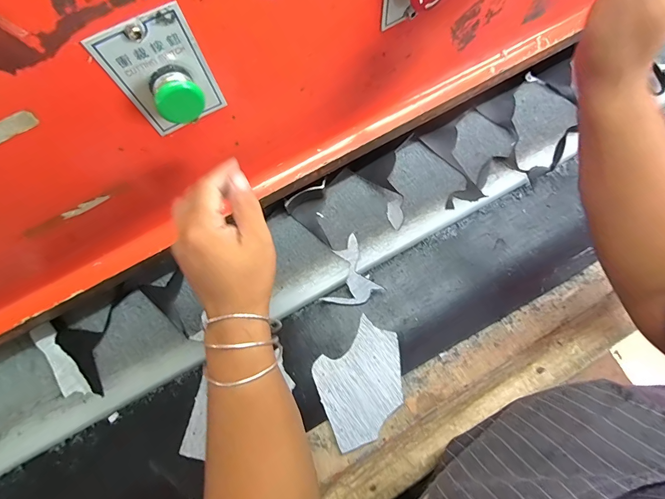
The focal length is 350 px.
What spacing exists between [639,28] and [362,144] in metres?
0.260

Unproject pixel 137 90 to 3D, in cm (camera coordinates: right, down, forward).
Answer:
(-13.7, -11.2, 25.1)

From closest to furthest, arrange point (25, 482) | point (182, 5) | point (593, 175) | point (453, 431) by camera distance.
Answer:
point (182, 5) < point (593, 175) < point (453, 431) < point (25, 482)

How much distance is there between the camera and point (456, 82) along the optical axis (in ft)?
1.445

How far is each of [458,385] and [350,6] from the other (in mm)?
413

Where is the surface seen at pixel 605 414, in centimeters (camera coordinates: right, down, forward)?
(18.1, 11.0, 22.3)

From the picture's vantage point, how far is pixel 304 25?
277mm

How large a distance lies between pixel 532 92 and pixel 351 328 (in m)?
0.442

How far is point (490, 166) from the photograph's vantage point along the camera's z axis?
486 mm

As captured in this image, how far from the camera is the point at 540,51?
1.494 feet

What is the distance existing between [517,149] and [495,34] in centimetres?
15.2

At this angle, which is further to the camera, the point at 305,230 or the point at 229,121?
the point at 305,230

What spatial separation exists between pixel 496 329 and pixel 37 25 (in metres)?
0.496

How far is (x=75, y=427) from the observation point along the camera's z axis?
0.407m

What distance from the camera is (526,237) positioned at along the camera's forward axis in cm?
48.5

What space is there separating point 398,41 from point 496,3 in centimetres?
12.6

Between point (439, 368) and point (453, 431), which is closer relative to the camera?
point (453, 431)

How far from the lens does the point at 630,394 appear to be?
228 millimetres

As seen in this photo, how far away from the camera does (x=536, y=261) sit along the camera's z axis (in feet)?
1.544

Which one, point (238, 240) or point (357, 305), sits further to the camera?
point (357, 305)

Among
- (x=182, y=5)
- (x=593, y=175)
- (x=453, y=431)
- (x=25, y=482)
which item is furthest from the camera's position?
(x=25, y=482)

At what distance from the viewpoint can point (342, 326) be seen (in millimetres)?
463

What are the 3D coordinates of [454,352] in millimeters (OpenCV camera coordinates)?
(155, 130, 432)
